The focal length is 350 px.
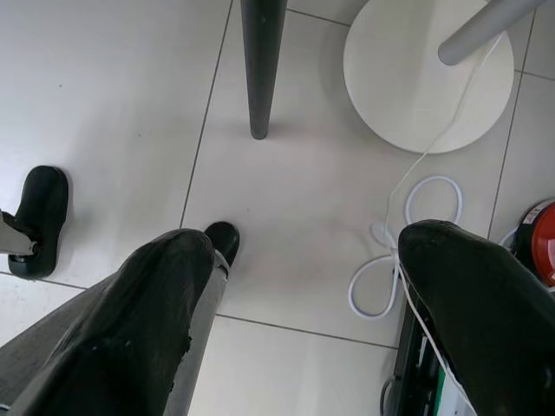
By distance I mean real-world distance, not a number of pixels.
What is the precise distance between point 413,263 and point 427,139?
1.965ft

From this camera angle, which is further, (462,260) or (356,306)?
(356,306)

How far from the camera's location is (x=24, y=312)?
0.602m

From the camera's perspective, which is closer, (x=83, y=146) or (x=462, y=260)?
(x=462, y=260)

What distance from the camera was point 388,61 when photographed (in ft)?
2.046

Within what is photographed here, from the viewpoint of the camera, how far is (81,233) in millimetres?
609

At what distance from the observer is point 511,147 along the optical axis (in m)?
0.689

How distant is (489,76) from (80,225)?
30.90 inches

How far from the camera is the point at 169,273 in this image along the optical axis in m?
0.074

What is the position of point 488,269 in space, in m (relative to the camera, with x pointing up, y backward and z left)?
(-0.013, -0.069, -0.042)

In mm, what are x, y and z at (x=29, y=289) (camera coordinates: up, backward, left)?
(-153, -608, 436)

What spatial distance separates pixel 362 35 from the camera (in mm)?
620

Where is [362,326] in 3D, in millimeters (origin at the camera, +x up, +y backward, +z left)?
(-229, -645, -156)

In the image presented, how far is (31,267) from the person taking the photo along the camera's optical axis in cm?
58.8

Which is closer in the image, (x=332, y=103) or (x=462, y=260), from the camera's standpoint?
(x=462, y=260)

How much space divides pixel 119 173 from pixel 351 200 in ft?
1.384

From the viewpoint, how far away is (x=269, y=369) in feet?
2.074

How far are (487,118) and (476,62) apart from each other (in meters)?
0.103

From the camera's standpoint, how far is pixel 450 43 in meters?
0.583

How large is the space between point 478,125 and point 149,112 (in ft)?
1.960

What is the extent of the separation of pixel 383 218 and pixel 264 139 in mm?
267
